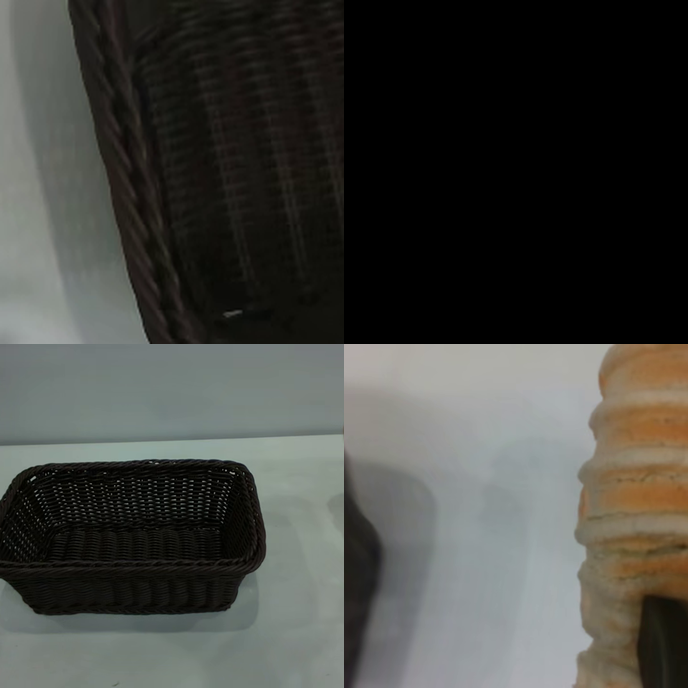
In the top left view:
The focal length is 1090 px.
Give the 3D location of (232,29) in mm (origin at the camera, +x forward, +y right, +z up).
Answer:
(481, 25, 61)

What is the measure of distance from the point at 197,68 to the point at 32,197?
8.9cm

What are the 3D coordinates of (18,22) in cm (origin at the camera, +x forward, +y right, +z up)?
(47.6, -6.6, 6.5)

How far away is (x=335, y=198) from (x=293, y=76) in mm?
56

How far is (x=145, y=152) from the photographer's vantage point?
37.8 cm

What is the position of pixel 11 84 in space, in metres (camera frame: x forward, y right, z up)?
(0.471, -0.069, 0.038)

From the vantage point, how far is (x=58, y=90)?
1.562ft

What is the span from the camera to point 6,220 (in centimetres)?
46.3

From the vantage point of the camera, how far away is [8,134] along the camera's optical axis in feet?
1.536

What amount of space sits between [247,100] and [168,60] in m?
0.038

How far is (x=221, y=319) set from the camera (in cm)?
46.0

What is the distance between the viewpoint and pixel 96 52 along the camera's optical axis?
0.380 m

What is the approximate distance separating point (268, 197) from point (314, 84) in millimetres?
53

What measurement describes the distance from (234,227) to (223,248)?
10 mm

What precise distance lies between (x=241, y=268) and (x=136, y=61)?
99 mm

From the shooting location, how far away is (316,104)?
0.483 metres

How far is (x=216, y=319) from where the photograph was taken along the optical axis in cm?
45.9

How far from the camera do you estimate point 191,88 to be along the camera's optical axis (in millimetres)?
472
